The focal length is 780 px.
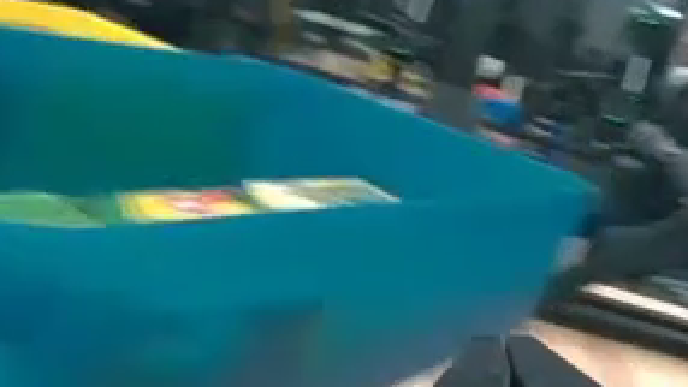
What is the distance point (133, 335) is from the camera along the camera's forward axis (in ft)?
0.471

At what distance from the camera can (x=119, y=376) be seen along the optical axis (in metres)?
0.147

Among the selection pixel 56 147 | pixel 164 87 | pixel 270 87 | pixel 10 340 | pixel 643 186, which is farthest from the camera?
pixel 643 186

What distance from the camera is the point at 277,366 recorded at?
0.600 feet

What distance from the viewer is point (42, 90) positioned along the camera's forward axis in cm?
31.3

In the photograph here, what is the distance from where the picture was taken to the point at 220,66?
1.238ft

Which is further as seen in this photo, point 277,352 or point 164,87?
point 164,87

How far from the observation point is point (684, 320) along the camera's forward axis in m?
0.799

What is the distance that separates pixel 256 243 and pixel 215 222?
1.4cm

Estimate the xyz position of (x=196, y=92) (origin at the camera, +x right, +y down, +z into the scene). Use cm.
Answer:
(-6.7, -4.6, 37.1)

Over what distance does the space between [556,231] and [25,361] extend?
20.6 centimetres

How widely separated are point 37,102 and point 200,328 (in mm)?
189

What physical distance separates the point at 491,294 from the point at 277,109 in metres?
0.177

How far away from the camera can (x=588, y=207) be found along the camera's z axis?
0.304 metres

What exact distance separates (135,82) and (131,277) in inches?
8.74

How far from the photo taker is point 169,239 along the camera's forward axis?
0.138 m

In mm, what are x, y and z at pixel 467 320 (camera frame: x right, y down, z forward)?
(42, 43, 260)

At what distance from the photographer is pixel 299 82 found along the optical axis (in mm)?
398

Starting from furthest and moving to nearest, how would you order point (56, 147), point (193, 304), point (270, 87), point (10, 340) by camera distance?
point (270, 87) > point (56, 147) > point (193, 304) > point (10, 340)

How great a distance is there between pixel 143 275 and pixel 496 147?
0.219 meters

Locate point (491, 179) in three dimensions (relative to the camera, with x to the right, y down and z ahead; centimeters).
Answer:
(6.4, -0.6, 32.9)

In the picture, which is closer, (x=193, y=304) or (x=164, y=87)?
(x=193, y=304)

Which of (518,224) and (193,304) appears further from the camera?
(518,224)
